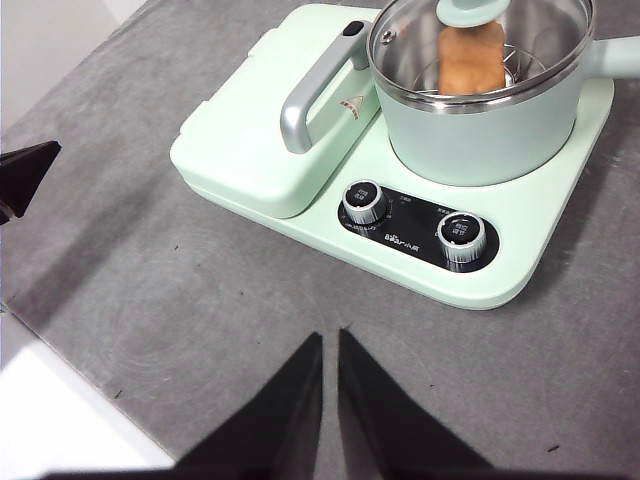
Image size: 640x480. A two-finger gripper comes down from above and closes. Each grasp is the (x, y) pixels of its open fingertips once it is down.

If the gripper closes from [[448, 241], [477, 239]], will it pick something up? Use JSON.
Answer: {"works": false, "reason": "too_narrow"}

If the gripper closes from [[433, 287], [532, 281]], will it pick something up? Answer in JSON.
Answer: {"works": false, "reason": "misses"}

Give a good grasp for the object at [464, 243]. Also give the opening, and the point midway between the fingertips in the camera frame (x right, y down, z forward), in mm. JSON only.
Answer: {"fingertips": [[424, 244], [502, 237]], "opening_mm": 56, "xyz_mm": [102, 2, 341]}

